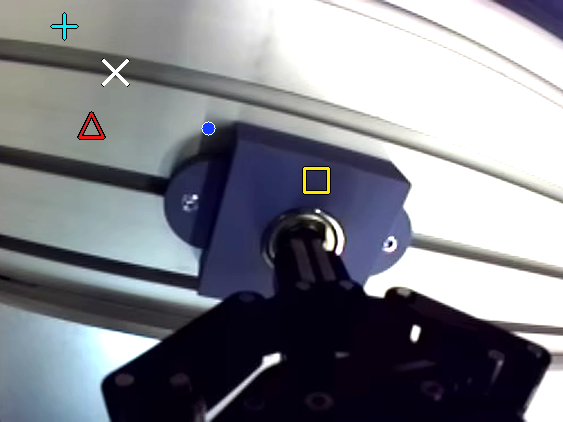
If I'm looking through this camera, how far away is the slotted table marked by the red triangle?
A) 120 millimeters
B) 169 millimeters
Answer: B)
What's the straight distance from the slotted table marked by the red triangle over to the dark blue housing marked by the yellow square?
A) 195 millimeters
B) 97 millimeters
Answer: B)
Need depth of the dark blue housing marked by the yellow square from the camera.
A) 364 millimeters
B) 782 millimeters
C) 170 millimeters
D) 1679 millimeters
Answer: C)
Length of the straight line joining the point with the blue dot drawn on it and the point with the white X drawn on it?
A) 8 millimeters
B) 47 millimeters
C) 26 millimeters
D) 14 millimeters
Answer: B)
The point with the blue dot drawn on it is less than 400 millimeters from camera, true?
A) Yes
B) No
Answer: A)
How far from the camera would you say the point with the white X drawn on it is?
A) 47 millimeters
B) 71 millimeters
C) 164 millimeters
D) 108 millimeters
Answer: C)
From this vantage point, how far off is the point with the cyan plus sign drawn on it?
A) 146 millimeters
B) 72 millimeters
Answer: A)
